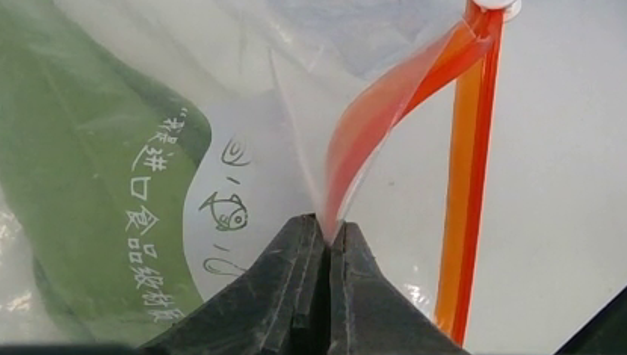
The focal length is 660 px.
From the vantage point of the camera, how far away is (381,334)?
0.274ft

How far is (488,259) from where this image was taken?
0.398 m

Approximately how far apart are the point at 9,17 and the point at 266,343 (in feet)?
0.844

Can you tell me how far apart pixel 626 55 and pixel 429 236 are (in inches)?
9.31

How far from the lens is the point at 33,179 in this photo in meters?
0.278

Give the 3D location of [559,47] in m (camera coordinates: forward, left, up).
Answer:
(0.455, -0.176, 0.093)

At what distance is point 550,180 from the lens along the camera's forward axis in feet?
1.408

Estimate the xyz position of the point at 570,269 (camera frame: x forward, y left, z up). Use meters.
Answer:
(0.424, -0.169, -0.061)

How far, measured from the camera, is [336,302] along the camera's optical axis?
0.099 m

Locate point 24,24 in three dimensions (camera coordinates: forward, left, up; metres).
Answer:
(0.288, 0.124, 0.066)

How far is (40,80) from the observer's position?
0.912 feet

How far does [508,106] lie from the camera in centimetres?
42.5

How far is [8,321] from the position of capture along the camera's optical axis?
0.283 metres

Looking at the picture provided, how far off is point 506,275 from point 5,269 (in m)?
0.276

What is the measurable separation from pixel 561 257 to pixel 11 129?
0.330m

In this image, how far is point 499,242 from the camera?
403 millimetres
